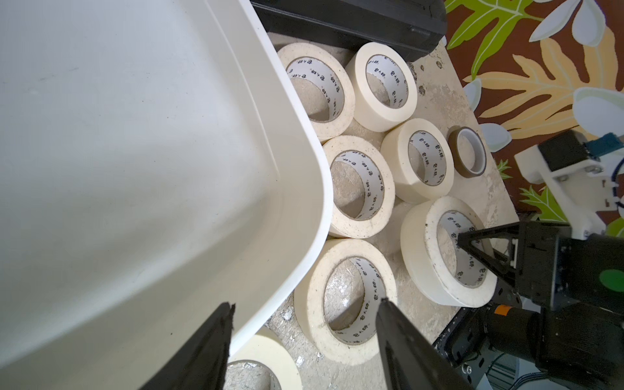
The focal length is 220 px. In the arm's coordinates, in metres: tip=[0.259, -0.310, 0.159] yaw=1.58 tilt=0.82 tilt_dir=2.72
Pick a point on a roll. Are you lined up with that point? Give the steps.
Roll: at (349, 345)
Going straight down, the gripper lands at: (274, 293)
Offset right in the image ~ 0.095 m
Offset up in the image ~ -0.060 m
Image right, in the arm's axes = (cos(yaw), sin(yaw)) = (cos(1.58), sin(1.58)) = (-0.009, 1.000)
Image up, in the arm's axes = (-sin(yaw), cos(yaw)) = (-1.000, -0.009)
Move = offset right * image right + offset up * image up = 0.095 * (-0.009, 1.000) + (-0.060) * (-1.000, -0.009) = (0.059, 0.096) m
Goal = tip + move = (0.259, -0.310) + (0.059, 0.096) = (0.318, -0.214) m
Length of the move = sqrt(0.059**2 + 0.096**2) = 0.113 m
Lined up (within 0.02 m)? 0.113 >= 0.02, so no
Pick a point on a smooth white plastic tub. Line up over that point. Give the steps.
Smooth white plastic tub: at (165, 179)
Going straight down, the gripper lands at: (274, 293)
Offset right in the image ~ -0.087 m
Offset up in the image ~ 0.088 m
Image right, in the arm's axes = (cos(yaw), sin(yaw)) = (cos(1.58), sin(1.58)) = (-0.009, 1.000)
Image up, in the arm's axes = (-sin(yaw), cos(yaw)) = (-1.000, -0.009)
Move = offset right * image right + offset up * image up = -0.087 * (-0.009, 1.000) + 0.088 * (-1.000, -0.009) = (-0.087, -0.088) m
Goal = tip + move = (0.259, -0.310) + (-0.087, -0.088) = (0.172, -0.398) m
Length of the move = sqrt((-0.087)**2 + (-0.088)**2) = 0.124 m
Already lined up (within 0.02 m)? 0.124 >= 0.02, so no
